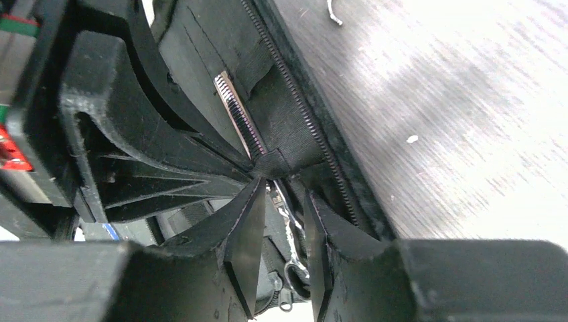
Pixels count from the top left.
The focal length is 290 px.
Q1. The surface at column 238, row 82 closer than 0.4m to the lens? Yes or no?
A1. Yes.

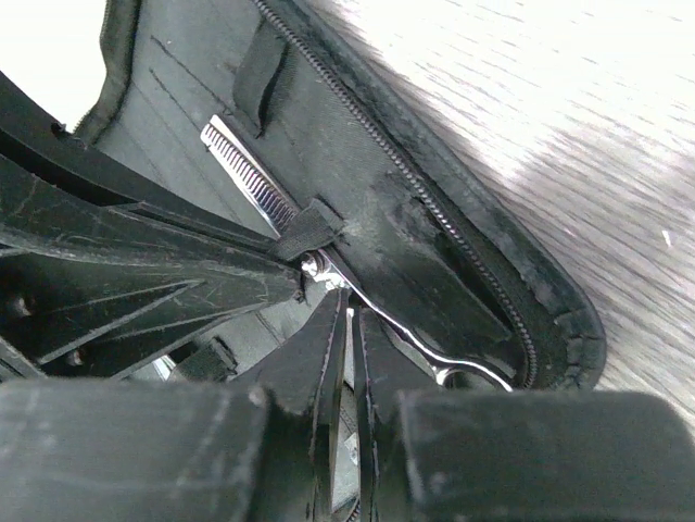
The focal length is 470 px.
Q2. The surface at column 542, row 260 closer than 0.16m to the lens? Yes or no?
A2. Yes.

